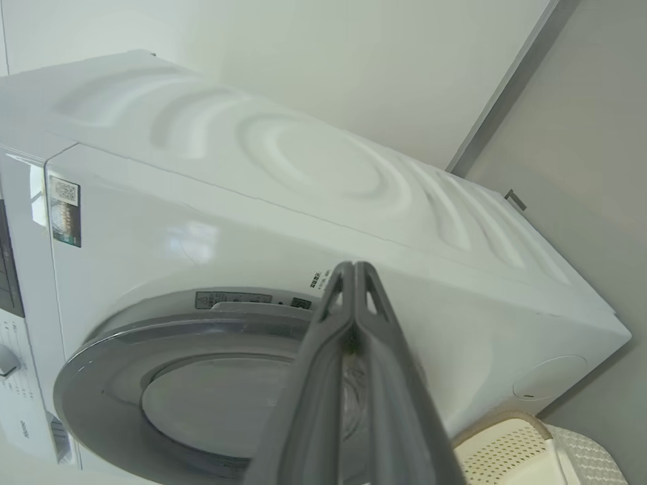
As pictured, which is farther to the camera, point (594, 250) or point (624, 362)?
point (594, 250)

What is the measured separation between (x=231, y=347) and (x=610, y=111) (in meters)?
0.716

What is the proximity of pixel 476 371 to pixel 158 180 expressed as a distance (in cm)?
39.7

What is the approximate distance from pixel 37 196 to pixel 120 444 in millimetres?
352

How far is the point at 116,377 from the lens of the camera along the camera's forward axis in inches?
13.69

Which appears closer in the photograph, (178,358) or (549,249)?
(178,358)

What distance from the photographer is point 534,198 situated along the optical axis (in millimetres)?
657

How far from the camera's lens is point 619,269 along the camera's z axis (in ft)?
1.466

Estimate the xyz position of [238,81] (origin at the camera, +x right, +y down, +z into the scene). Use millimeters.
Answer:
(-178, -338, 721)

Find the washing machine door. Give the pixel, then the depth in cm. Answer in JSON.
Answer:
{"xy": [100, 358], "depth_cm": 30.4}

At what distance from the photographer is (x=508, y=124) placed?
2.675ft

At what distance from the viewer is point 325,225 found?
1.060 feet

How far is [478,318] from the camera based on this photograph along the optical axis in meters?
0.333

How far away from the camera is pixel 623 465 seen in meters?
0.355

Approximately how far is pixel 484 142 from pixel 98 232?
2.996 feet

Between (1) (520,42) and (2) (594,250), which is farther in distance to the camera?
(1) (520,42)

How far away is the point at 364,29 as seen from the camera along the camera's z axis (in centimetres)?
67.3

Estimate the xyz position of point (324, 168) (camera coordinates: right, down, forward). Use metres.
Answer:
(0.002, -0.099, 0.443)
